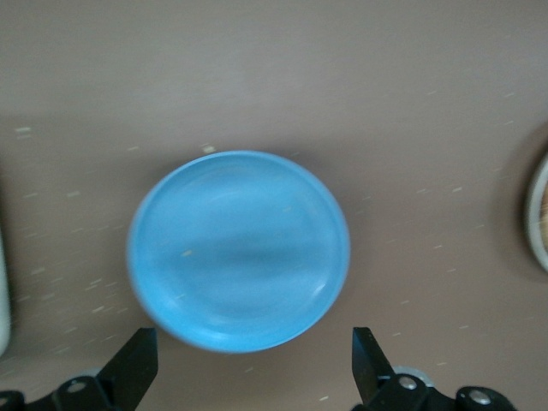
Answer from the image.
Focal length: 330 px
- Camera-to-point (358,30) range? [mm]
= 293
- Checking: how far is point (139,13) from my camera right now? [mm]
= 271
- Measure the straight-line distance from point (38,166) to point (158,378). [mm]
= 246
